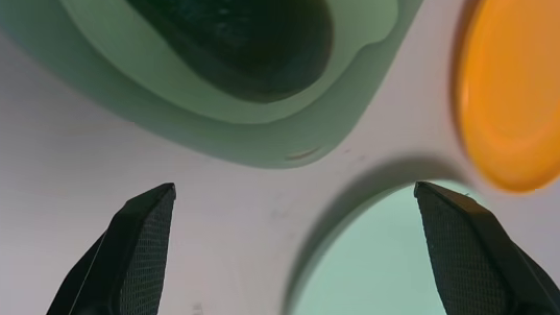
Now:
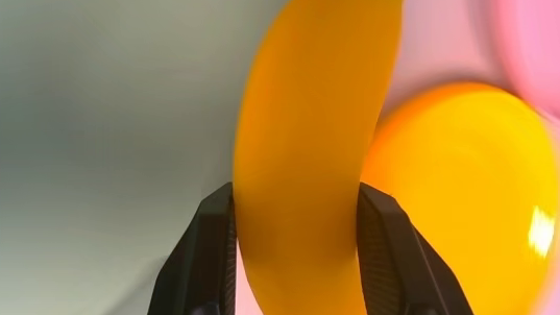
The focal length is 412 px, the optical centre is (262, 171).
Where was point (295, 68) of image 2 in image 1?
out of view
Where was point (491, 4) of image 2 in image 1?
out of view
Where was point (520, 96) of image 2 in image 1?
out of view
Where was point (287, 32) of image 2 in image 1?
out of view
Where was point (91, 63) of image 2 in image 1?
out of view
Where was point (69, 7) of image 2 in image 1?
out of view
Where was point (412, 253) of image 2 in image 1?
on the gripper
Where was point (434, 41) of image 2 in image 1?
out of view
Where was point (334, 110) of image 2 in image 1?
out of view
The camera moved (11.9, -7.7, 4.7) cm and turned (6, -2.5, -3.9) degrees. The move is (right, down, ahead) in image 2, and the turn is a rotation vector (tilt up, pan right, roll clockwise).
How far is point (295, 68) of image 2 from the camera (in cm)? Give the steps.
Match in image 1: out of view, so can't triangulate
Depth ≈ 10.4 cm
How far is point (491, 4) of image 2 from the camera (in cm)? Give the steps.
Match in image 1: out of view, so can't triangulate
Depth ≈ 21.6 cm
